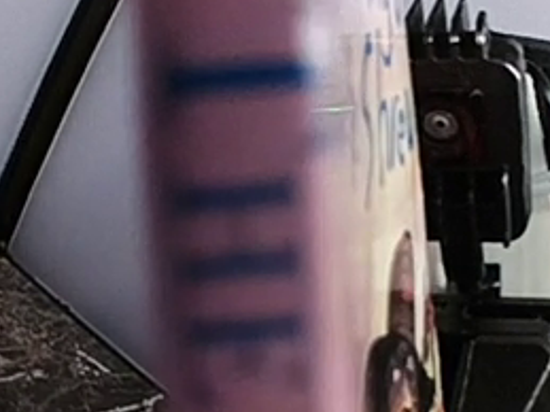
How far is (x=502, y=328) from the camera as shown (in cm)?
17.0

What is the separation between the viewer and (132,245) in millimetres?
799

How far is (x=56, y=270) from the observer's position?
2.761ft

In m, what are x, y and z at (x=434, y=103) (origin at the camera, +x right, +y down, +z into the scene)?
(0.032, -0.021, 0.145)

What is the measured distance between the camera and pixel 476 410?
0.149 meters

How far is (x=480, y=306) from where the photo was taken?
18.1 cm

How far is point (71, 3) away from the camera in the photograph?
0.775 meters

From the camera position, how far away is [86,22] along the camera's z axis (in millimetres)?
789

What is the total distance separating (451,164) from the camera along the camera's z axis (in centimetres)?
15.1

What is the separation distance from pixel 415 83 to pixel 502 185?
2.9 centimetres

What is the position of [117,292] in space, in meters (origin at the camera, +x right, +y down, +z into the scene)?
(-0.177, 0.095, 0.804)

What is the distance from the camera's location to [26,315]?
2.279 ft

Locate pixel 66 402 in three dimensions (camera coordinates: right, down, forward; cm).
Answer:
(-18.6, 17.0, 61.1)
